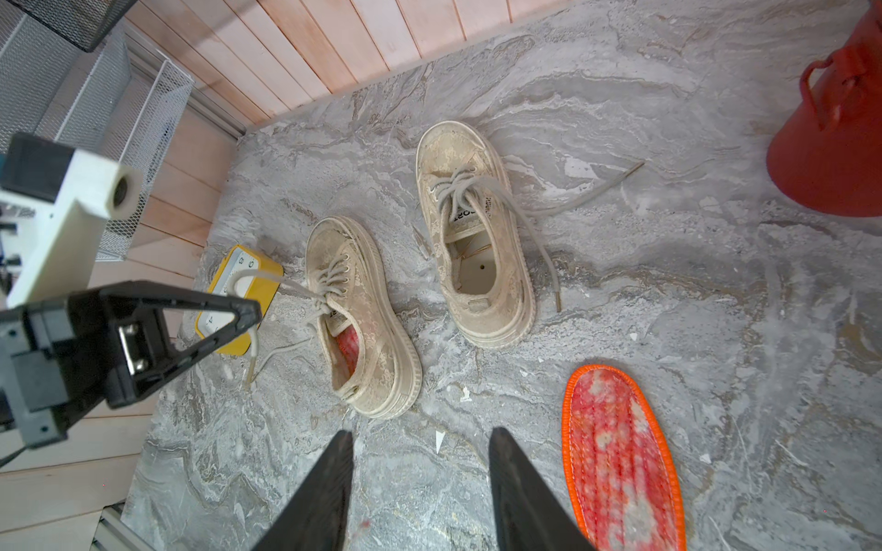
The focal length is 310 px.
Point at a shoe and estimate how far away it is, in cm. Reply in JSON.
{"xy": [372, 358], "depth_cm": 29.7}
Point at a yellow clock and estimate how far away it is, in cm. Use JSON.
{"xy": [243, 259], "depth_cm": 50.5}
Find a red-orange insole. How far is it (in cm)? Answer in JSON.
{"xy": [620, 471], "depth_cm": 23.6}
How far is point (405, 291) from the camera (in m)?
0.381
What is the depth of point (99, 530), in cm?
52.2
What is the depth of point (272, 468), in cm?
39.6
